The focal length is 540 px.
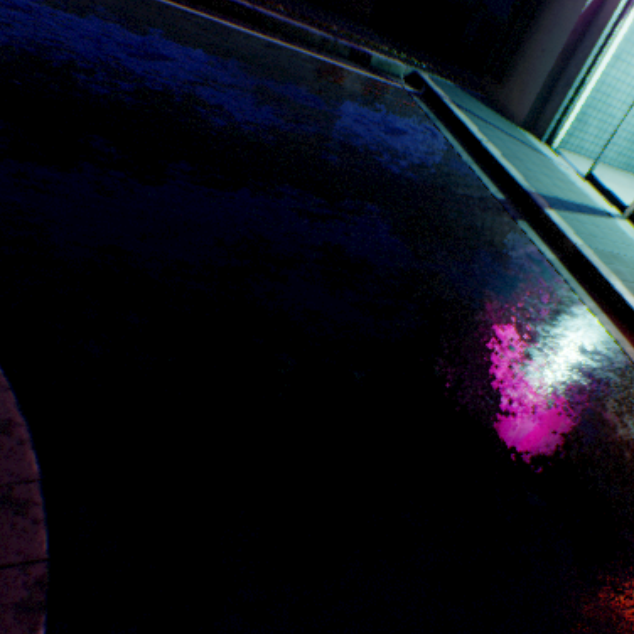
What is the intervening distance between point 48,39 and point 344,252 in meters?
3.72

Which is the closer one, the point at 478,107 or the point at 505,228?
the point at 505,228

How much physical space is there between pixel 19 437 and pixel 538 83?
9.92m

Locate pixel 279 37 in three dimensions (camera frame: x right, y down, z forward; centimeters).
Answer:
(-48, -436, 927)

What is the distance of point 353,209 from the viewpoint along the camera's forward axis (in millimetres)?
5415

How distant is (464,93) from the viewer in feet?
34.3

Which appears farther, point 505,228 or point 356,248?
point 505,228

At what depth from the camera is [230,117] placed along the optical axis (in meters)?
6.13

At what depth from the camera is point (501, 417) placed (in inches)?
143

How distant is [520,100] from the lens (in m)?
9.96

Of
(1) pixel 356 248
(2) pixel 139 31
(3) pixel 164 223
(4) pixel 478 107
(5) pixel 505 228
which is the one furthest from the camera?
(4) pixel 478 107

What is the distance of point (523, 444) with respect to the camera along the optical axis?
3470 mm

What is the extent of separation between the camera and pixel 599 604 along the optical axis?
8.58 feet

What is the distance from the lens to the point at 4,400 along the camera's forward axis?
2.66m

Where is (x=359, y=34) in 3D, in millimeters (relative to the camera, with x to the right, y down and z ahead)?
(949, -5306, 10880)

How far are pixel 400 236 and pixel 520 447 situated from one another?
2.56m

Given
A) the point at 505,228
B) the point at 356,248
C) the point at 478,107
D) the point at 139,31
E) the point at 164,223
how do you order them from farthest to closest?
the point at 478,107, the point at 139,31, the point at 505,228, the point at 356,248, the point at 164,223

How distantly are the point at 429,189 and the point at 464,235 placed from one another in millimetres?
956

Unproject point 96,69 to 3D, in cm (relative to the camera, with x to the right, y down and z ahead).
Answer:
(-202, -232, 588)

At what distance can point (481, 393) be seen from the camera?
3.77m

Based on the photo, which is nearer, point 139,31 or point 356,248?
point 356,248

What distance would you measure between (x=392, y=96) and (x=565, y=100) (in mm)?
3098

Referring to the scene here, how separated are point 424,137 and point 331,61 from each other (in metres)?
2.41
